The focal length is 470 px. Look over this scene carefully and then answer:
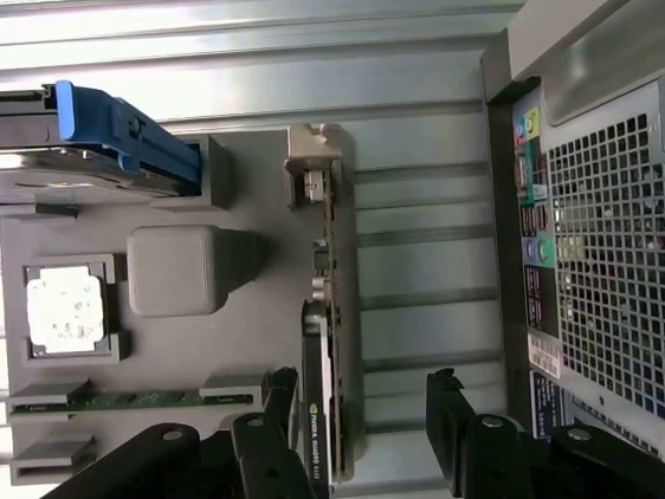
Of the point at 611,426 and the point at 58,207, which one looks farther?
the point at 58,207

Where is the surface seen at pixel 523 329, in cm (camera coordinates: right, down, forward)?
(11.4, 4.8, 27.6)

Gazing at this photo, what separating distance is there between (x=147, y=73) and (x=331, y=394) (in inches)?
8.83

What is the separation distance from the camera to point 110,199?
0.252 metres

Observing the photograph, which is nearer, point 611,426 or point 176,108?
point 611,426

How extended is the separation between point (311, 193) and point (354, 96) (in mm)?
110

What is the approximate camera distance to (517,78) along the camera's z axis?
23.2 centimetres

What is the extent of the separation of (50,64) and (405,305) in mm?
270

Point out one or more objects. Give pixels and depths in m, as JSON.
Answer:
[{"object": "gpu", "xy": [317, 407], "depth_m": 0.213}]

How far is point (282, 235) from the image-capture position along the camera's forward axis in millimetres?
287

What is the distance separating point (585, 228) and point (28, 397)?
30.6 centimetres

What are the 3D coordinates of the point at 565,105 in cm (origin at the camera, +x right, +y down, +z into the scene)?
(10.9, -6.8, 21.5)

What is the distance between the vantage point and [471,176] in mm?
290

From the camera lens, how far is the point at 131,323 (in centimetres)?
28.7

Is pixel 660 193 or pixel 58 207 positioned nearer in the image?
pixel 660 193

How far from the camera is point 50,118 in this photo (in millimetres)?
134

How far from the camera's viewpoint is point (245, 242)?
0.836ft

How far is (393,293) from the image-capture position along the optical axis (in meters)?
0.293
